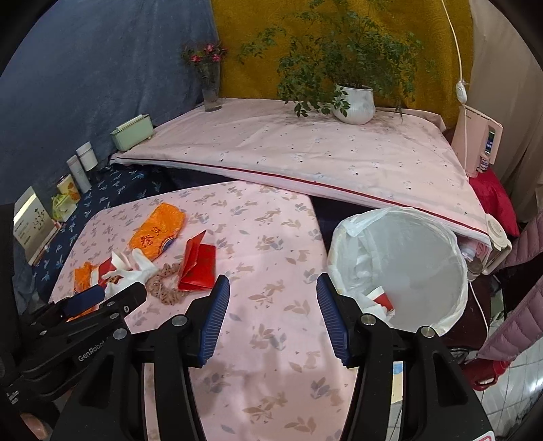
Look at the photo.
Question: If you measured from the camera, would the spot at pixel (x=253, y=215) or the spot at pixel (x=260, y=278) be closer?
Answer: That would be the spot at pixel (x=260, y=278).

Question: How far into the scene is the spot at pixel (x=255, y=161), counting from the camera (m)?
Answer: Roughly 0.465 m.

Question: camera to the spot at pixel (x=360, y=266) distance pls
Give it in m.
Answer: Estimated at 0.430 m.

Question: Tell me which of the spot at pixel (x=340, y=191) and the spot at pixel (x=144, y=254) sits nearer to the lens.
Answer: Looks like the spot at pixel (x=144, y=254).

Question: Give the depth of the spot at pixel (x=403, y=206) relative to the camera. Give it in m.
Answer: 0.345 m from the camera.

